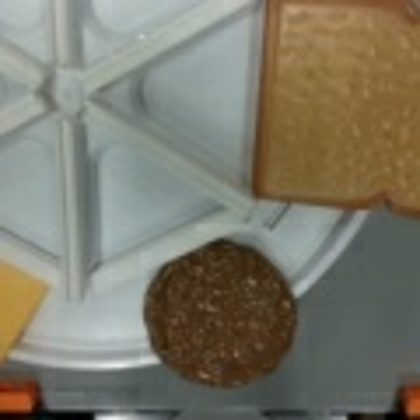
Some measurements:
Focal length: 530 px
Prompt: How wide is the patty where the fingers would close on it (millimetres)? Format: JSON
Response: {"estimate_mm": 72}

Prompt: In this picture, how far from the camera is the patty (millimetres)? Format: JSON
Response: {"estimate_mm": 252}

